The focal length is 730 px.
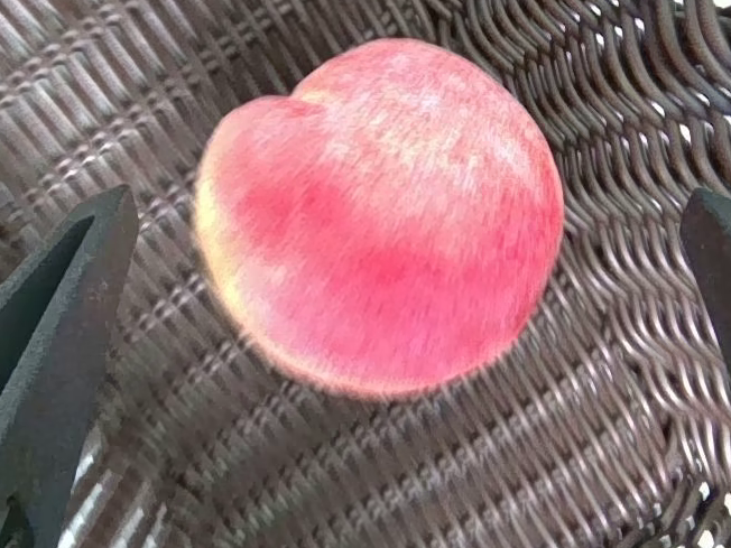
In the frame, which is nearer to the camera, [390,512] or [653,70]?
[653,70]

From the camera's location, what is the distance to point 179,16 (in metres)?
0.195

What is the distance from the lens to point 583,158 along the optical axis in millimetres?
200

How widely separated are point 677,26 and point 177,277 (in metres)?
0.142

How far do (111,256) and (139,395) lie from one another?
10.8 centimetres

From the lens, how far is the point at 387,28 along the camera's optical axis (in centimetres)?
20.6

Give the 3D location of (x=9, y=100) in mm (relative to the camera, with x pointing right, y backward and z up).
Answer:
(-96, -192, 47)

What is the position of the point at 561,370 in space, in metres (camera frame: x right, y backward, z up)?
(0.060, -0.229, -0.030)

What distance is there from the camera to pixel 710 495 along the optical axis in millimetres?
234

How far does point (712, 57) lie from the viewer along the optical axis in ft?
0.501

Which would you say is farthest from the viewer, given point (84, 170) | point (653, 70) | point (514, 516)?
point (514, 516)

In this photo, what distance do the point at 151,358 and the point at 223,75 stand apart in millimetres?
83

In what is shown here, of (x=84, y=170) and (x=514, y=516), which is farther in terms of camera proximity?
(x=514, y=516)

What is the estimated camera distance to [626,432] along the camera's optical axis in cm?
23.5

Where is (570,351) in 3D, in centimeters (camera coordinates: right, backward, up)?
(6.3, -22.9, -2.4)

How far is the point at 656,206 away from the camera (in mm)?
188

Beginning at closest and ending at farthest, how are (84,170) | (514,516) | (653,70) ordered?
(653,70)
(84,170)
(514,516)

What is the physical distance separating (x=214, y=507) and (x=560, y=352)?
11.5 centimetres

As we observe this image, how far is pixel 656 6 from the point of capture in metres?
0.158

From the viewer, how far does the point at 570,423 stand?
0.232 metres

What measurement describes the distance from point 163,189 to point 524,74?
0.346 ft

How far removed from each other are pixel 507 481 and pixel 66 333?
17.0 cm
